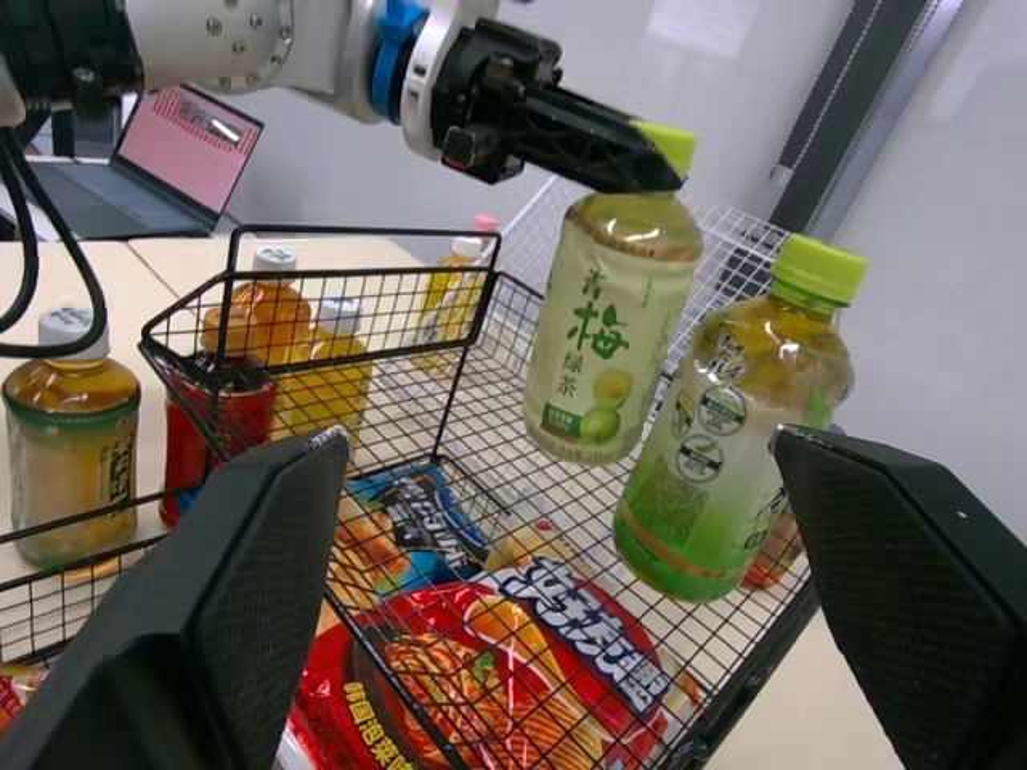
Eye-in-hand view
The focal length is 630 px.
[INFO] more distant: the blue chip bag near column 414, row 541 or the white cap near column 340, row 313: the white cap
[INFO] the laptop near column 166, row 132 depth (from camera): 117.6 cm
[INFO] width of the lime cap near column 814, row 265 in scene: 1.7 cm
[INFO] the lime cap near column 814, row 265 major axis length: 2.8 cm
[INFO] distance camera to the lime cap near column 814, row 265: 21.1 cm
